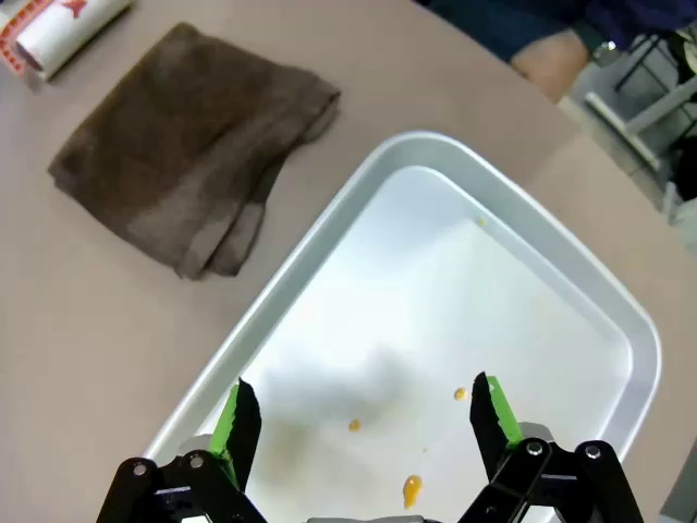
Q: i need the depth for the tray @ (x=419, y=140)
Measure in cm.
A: about 25 centimeters
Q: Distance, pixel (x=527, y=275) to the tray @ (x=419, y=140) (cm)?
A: about 13 centimeters
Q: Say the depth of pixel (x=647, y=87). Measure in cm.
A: about 126 centimeters
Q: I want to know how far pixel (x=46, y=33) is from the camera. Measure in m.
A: about 0.21 meters
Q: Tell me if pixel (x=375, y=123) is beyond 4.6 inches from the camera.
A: yes
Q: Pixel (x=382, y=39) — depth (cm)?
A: about 29 centimeters
